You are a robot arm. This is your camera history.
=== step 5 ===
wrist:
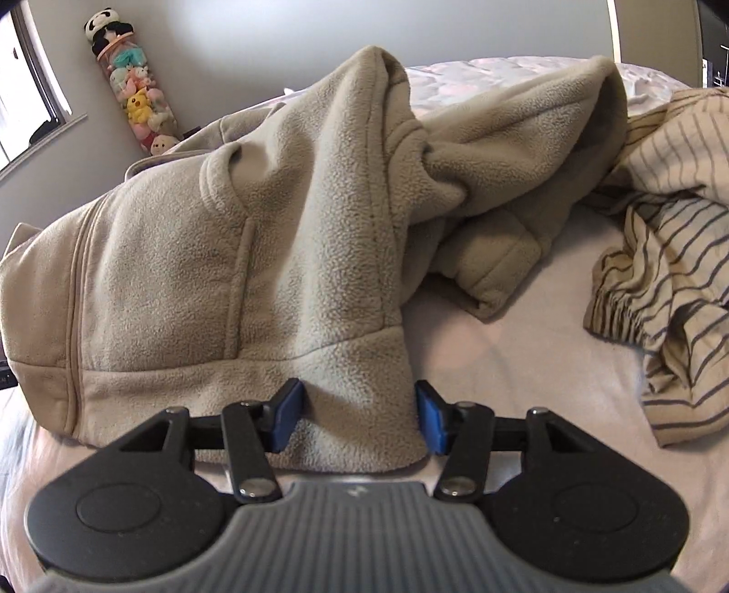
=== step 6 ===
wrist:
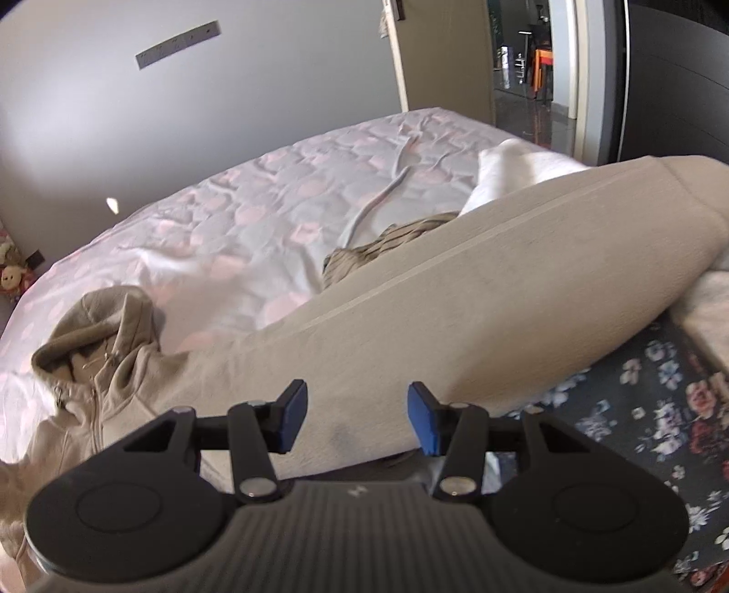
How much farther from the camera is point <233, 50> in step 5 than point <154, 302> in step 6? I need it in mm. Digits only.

815

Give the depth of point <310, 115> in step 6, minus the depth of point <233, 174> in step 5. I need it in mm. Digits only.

1435

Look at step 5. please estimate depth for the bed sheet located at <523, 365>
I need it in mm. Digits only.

154

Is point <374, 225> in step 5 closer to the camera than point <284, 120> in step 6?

yes

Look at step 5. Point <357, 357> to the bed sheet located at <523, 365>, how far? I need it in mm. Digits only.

93

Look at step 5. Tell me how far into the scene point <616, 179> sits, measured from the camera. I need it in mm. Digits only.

152

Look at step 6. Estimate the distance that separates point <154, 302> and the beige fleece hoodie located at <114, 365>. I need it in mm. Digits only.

175

